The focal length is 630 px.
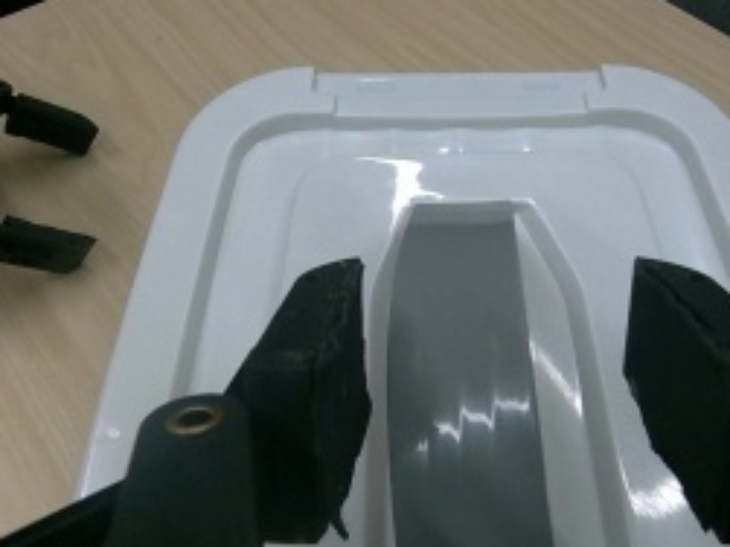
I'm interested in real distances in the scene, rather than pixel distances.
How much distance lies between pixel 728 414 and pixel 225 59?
403 mm

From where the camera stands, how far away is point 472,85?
0.670ft

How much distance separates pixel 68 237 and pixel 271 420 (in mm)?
273

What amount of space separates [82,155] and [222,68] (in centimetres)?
10.0

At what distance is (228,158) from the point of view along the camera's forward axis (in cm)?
19.5

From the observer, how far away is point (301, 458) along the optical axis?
0.247ft

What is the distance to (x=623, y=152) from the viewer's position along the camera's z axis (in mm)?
196

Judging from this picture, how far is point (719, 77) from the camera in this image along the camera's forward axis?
1.249 ft

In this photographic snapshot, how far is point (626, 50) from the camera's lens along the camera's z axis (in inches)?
15.76

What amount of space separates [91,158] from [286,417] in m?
0.35

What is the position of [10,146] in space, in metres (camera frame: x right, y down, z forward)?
(-0.202, -0.073, 0.387)

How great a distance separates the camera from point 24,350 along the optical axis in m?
0.31

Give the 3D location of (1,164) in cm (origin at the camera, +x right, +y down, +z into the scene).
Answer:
(-20.2, -6.2, 38.0)

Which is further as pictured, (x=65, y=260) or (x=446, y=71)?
(x=446, y=71)

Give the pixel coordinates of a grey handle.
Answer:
(466, 397)

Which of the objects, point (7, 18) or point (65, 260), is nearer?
point (65, 260)

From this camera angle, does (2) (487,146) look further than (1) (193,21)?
No

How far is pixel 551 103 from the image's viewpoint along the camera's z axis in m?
0.20
